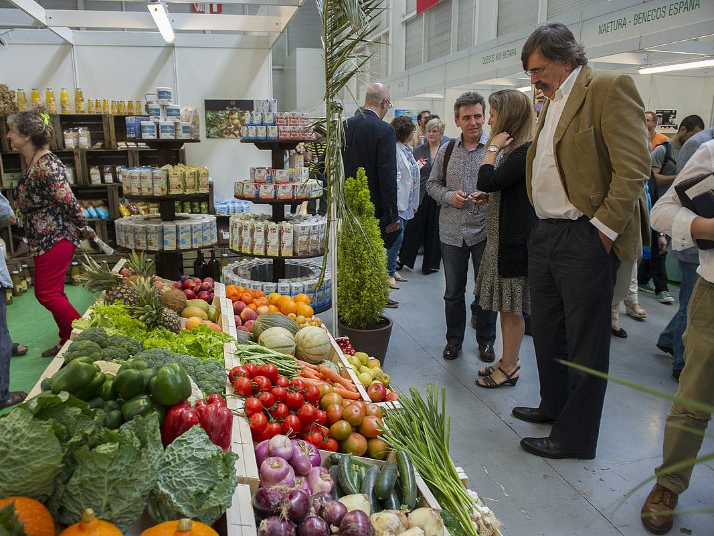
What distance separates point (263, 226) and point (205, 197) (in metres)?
2.11

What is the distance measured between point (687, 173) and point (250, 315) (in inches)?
103

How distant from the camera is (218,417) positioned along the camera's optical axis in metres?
1.73

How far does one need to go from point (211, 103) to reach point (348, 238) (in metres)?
4.84

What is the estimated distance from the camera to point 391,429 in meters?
2.22

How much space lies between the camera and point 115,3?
56.0ft

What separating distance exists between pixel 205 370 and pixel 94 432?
36.7 inches

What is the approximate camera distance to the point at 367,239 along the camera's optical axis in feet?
12.1

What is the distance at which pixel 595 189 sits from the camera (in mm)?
2512

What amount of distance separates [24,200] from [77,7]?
1586 centimetres

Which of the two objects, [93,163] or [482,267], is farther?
[93,163]

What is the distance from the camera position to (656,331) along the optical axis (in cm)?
482

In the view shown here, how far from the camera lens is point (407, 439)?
213 cm

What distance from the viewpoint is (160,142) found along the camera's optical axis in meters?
4.90

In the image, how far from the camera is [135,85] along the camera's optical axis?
7.47m

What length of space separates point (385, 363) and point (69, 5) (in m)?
18.1

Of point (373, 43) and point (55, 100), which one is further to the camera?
point (55, 100)

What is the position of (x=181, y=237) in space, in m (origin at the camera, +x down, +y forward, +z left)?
(-0.29, 4.90, 1.66)

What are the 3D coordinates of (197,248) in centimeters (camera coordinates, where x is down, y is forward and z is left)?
(-18, 505, 154)

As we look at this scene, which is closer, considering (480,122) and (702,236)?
(702,236)

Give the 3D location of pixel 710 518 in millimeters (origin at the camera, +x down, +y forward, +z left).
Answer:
(1121, 2413, -1586)

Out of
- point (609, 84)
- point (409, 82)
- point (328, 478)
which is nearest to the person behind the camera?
point (328, 478)

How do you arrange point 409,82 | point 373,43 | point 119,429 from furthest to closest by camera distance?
point 409,82 > point 373,43 > point 119,429
